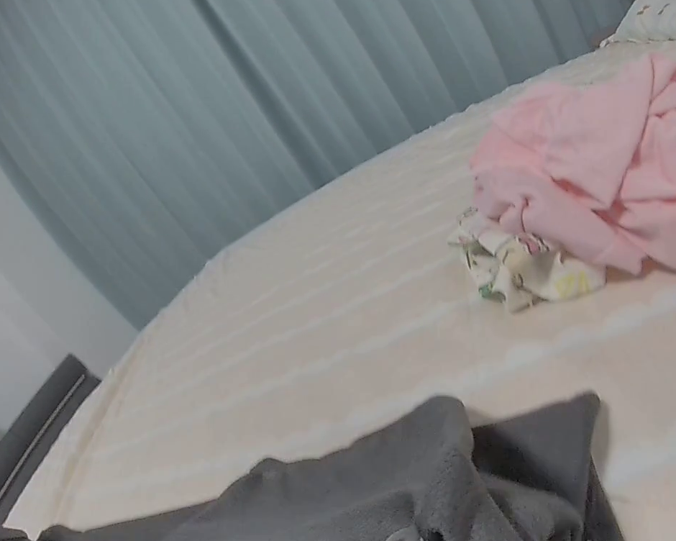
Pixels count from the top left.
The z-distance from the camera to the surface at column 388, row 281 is 35.8 cm.
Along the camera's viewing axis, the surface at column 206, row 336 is 62.5 cm out.
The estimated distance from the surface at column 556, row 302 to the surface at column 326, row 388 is 17.4 cm.
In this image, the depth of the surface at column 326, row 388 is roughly 27.2 cm.
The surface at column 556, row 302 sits 19.6 cm from the camera.
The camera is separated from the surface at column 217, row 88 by 157.2 cm.
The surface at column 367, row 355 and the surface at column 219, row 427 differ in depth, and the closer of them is the surface at column 367, row 355.
